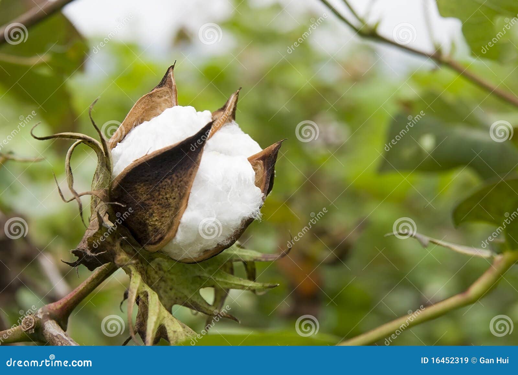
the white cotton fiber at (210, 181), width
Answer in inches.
1.7 inches
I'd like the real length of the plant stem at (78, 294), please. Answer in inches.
1.0 inches
